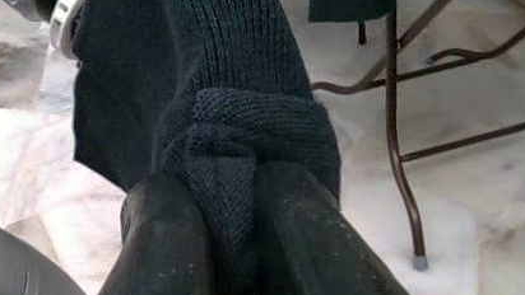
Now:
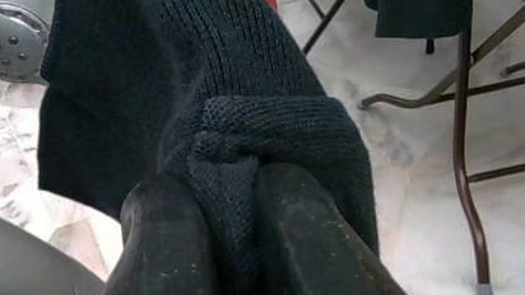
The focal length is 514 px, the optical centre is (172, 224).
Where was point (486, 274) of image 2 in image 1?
[421, 246]
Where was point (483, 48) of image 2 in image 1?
[408, 35]
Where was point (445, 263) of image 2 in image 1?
[384, 239]
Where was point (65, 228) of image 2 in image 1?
[15, 224]
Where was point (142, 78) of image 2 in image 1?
moved
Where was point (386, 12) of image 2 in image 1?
out of view
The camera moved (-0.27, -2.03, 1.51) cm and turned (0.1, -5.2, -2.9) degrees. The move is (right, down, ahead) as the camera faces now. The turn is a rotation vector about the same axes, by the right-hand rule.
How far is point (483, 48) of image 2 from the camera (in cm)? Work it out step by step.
Same point in image 1: (408, 35)
Lens distortion: small
Corrected for the turn = (408, 35) rotated by (-0.1, 5.2, 2.9) degrees = (477, 41)
Shift in y = 41 - 48 = -7 px, too small to triangulate
Depth ≈ 83.2 cm
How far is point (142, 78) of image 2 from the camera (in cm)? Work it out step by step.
Same point in image 1: it moved, so can't triangulate
Depth ≈ 12.2 cm
